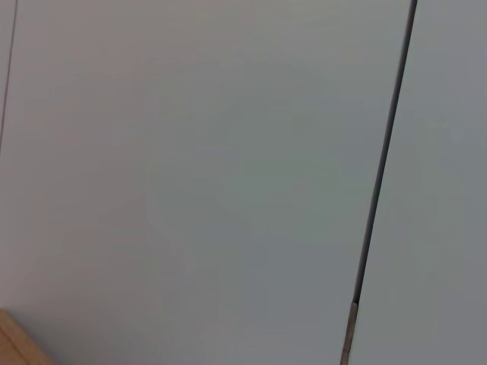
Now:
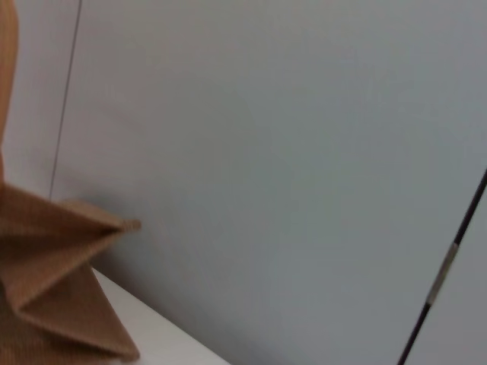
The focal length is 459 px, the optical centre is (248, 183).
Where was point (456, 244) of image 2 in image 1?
[356, 303]
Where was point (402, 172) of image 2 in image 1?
[298, 240]
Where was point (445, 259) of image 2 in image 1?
[349, 320]
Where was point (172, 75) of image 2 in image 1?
[89, 176]
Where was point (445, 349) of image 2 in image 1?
out of view
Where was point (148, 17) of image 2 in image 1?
[64, 126]
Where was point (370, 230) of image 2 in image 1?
[281, 300]
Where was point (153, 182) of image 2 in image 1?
[78, 282]
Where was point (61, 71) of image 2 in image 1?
out of view
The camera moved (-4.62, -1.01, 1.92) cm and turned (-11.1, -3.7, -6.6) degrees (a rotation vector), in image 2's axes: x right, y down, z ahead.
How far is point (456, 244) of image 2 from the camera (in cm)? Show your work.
Same point in image 1: (356, 303)
Lens distortion: small
Without the rotation = (356, 303) rotated by (11.1, 3.7, 6.6) degrees = (374, 226)
Parallax in x = 374 - 456 = -82 px
Pixels from centre = 374 - 248 = 126 px
Depth = (focal length * move right - pixels from centre * move ahead) / parallax = (459 * (-4.62) - 126 * 1.92) / (-82) = (-2120.58 - 241.92) / (-82) = -2362.5 / (-82) = 28.8 cm
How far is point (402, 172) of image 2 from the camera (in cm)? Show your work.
Same point in image 1: (298, 240)
Lens distortion: small
Without the rotation = (298, 240) rotated by (11.1, 3.7, 6.6) degrees = (326, 158)
Parallax in x = 326 - 402 = -76 px
Pixels from centre = 326 - 248 = 78 px
Depth = (focal length * move right - pixels from centre * move ahead) / parallax = (459 * (-4.62) - 78 * 1.92) / (-76) = (-2120.58 - 149.76) / (-76) = -2270.34 / (-76) = 29.9 cm
